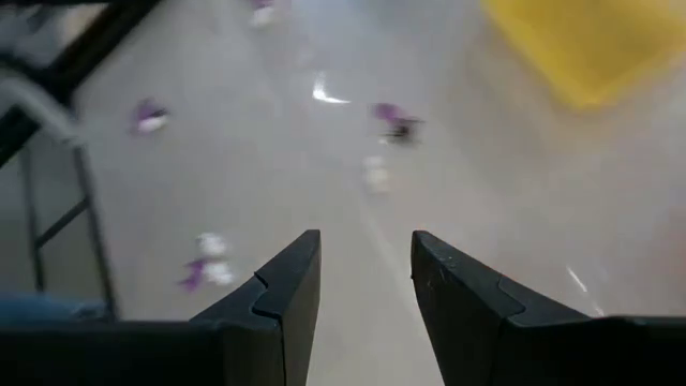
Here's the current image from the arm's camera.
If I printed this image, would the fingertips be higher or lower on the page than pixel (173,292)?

higher

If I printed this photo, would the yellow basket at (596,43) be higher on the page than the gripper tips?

yes

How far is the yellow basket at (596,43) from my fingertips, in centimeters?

29 centimeters

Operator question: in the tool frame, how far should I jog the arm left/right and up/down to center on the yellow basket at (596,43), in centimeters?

right: 19 centimeters / up: 7 centimeters

